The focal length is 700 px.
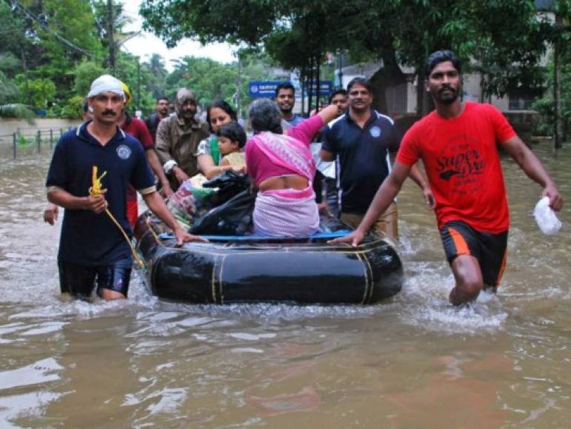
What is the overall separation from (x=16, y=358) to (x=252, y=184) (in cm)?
222

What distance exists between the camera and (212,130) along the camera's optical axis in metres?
7.09

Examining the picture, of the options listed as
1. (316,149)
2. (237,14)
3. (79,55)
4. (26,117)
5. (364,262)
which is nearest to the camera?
(364,262)

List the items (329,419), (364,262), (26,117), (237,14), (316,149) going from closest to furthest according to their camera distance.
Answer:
(329,419)
(364,262)
(316,149)
(237,14)
(26,117)

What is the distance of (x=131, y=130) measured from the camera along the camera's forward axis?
690 centimetres

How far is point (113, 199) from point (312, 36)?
51.7 feet

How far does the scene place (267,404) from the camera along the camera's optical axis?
3450mm

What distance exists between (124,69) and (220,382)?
51557 mm

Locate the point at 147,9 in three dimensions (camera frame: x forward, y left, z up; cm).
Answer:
(2312, 454, 673)

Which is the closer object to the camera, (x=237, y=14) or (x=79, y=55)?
(x=237, y=14)

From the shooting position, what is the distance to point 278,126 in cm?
531

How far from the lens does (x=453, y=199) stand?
458 centimetres

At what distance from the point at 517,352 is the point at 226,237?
2.51 meters

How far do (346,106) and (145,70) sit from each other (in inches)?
2810

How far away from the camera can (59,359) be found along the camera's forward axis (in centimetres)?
416

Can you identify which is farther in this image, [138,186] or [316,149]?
[316,149]

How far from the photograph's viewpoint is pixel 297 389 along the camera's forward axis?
3628 millimetres

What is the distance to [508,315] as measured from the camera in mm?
4938

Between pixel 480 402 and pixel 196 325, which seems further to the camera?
pixel 196 325

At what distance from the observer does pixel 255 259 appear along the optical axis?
5.03 m

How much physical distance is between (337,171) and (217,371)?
297 centimetres

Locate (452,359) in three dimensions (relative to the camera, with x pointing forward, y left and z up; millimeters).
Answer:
(4018, -957, -832)

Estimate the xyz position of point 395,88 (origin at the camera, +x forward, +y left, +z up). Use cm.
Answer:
(2846, -447, 511)
